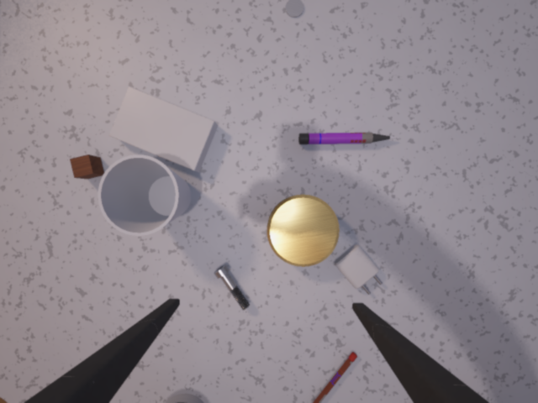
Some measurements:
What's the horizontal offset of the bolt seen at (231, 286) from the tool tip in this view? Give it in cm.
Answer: 4.4 cm left
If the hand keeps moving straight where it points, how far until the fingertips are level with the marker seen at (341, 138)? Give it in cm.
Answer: 19.0 cm
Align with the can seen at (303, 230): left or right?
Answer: right
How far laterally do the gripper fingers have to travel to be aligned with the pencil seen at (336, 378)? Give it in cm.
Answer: 8.7 cm right
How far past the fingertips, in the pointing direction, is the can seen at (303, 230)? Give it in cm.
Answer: 16.9 cm
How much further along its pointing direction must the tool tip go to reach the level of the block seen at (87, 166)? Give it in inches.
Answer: 7.3 in
